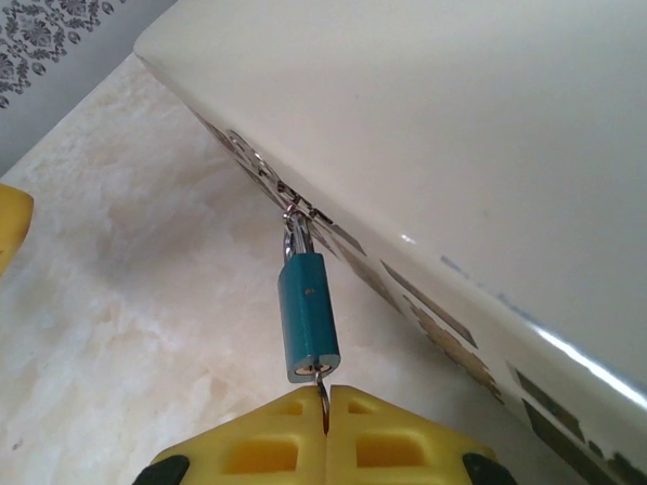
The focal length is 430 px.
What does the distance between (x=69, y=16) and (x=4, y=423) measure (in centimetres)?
51.9

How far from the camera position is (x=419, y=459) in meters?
0.067

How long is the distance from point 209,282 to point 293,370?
112mm

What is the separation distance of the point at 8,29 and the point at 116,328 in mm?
487

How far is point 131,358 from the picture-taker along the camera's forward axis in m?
0.188

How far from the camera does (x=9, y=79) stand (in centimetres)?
50.5

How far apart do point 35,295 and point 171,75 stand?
0.214 m

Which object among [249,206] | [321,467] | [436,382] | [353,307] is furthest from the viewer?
[249,206]

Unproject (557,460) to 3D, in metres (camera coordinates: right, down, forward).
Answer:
(0.054, 0.051, 0.098)

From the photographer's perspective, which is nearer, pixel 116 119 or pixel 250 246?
pixel 250 246

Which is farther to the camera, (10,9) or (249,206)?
(10,9)

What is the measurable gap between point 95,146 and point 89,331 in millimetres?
225

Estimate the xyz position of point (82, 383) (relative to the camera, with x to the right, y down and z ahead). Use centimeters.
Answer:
(-11.1, 6.5, 19.4)

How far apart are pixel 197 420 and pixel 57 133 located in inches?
17.21

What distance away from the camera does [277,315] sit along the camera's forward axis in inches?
6.45

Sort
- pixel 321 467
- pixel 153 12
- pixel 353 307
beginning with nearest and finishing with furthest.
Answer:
pixel 321 467, pixel 353 307, pixel 153 12

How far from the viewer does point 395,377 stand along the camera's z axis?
12.8 centimetres

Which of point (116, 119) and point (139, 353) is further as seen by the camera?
point (116, 119)

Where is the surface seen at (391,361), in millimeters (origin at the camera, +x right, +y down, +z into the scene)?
(21, 37, 132)

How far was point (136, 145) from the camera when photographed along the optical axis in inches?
13.17

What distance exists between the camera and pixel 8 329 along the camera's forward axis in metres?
0.256

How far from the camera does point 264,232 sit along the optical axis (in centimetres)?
19.7

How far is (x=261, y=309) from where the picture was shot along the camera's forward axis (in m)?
0.170
